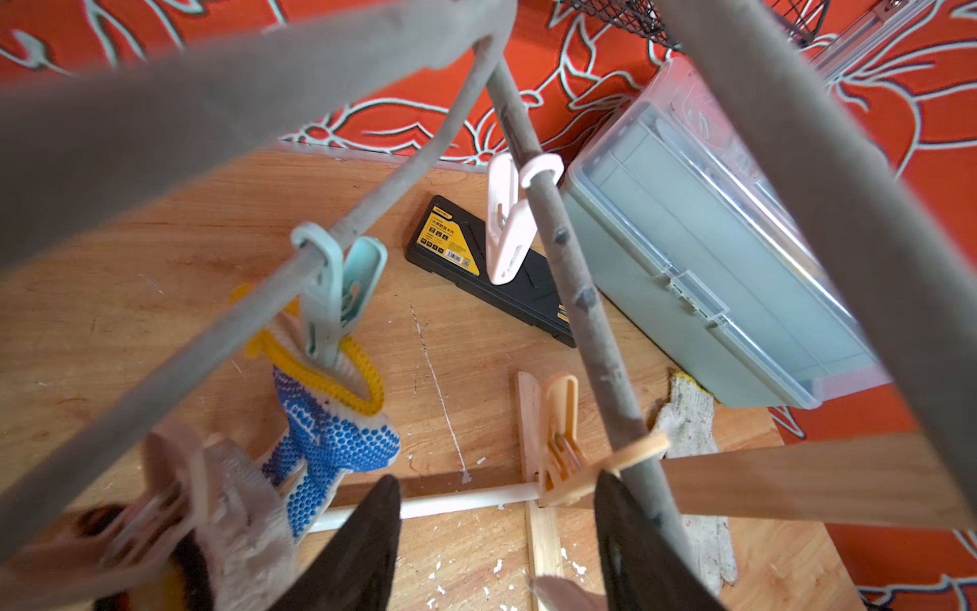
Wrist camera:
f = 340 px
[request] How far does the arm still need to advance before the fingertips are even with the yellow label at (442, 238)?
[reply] about 32.1 centimeters
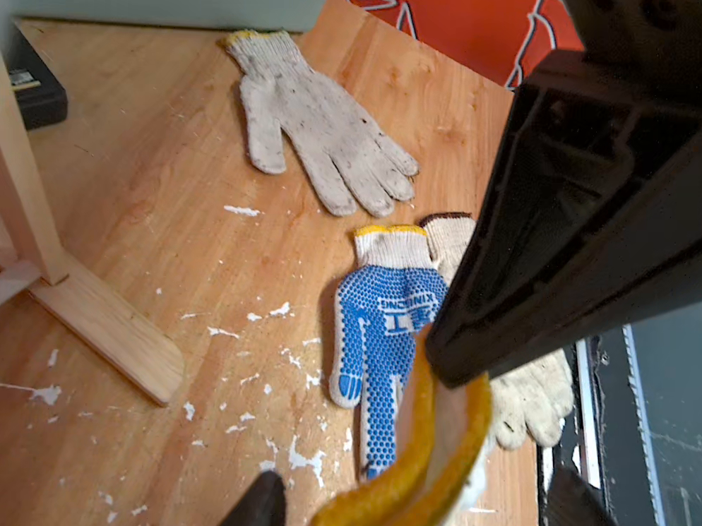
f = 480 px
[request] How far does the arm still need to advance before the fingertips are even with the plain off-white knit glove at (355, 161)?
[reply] about 38.9 centimeters
